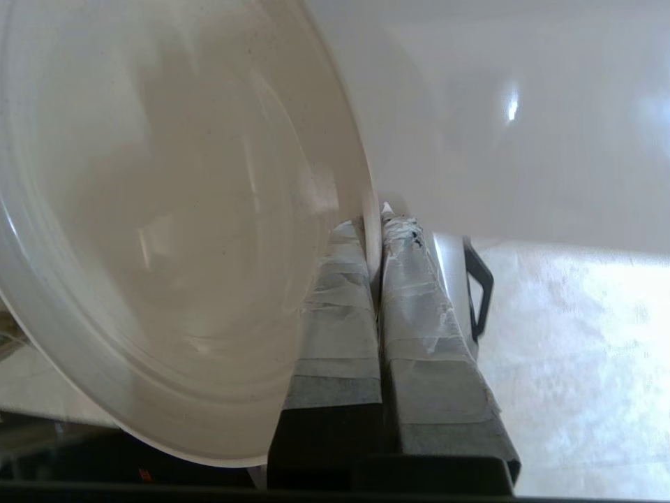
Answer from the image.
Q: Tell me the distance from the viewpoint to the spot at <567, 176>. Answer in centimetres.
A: 17.8 centimetres or so.
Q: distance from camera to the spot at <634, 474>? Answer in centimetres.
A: 117.7 centimetres from the camera.
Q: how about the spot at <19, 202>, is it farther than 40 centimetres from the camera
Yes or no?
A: no
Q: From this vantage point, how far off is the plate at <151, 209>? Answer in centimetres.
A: Roughly 20.1 centimetres from the viewpoint.
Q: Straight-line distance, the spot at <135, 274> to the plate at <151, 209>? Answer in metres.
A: About 0.031 metres apart.
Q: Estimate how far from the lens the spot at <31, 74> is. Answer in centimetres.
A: Roughly 18.4 centimetres from the viewpoint.
